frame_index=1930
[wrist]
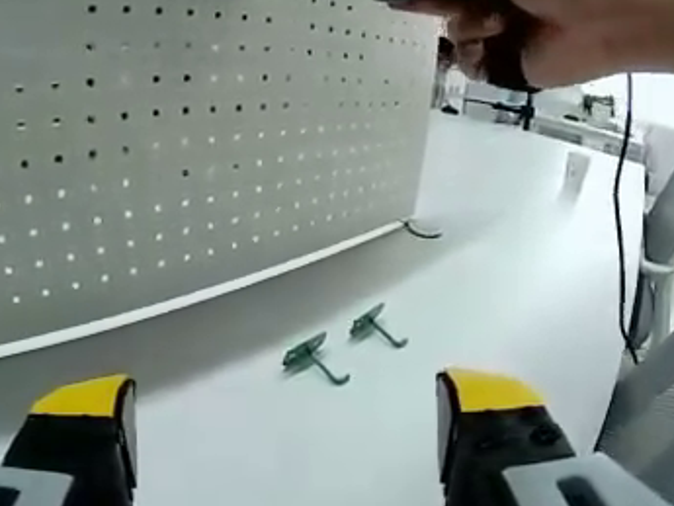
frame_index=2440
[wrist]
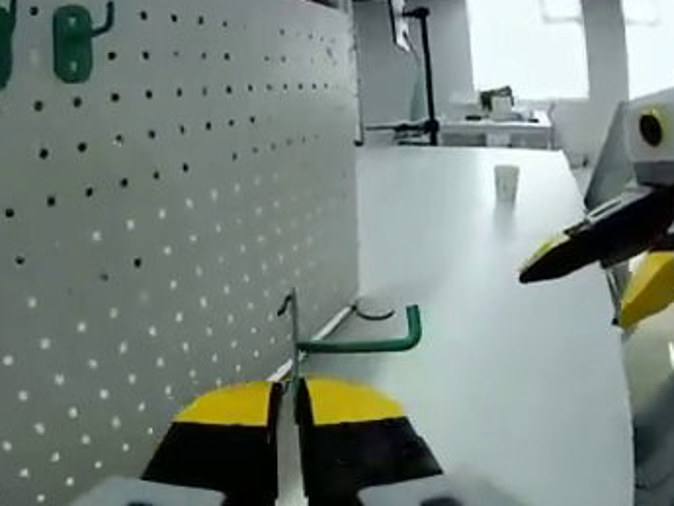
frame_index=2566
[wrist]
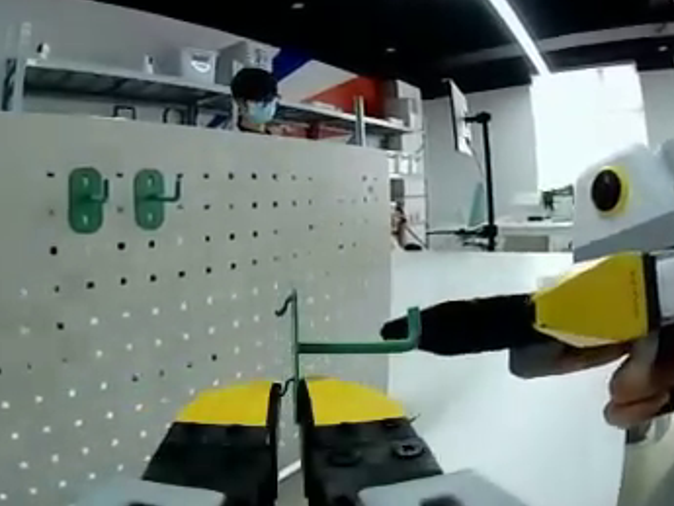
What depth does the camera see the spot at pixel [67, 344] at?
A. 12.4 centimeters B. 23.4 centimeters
B
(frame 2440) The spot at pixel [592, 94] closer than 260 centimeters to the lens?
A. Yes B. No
B
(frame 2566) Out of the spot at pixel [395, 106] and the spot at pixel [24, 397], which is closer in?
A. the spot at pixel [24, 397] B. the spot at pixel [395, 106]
A
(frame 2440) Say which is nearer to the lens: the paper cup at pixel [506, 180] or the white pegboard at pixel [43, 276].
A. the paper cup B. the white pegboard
B
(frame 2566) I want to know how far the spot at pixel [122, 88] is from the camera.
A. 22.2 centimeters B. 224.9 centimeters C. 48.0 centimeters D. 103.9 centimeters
B
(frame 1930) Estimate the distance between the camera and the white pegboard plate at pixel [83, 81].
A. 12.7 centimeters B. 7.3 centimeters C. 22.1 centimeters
C
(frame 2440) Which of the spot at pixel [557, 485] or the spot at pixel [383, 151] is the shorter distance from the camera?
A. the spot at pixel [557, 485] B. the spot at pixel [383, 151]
A
